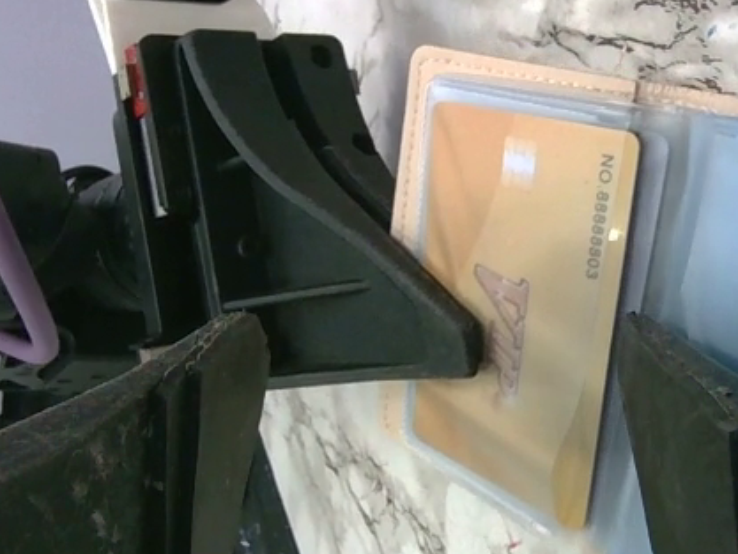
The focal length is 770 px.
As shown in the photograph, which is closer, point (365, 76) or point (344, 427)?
point (365, 76)

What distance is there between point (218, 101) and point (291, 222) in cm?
3.7

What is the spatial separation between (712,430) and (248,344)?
0.083 m

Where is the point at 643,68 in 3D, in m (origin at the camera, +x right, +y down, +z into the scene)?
(0.057, -0.043, 0.152)

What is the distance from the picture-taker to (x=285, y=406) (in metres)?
0.402

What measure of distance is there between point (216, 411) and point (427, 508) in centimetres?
14.1

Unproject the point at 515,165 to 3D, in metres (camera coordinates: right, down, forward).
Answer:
(0.031, -0.023, 0.158)

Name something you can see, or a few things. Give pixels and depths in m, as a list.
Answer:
- yellow-orange card (540, 246): 0.157 m

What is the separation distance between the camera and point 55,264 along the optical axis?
278mm

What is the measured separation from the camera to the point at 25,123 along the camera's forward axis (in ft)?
2.299

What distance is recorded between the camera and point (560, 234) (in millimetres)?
153

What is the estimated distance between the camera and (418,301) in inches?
7.06

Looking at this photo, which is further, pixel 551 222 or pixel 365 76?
pixel 365 76

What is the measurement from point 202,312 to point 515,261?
10.7 cm

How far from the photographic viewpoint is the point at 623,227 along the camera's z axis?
0.141 m

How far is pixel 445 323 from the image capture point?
0.572 ft

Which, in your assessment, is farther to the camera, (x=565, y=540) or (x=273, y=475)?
(x=273, y=475)

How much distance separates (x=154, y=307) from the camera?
224 millimetres
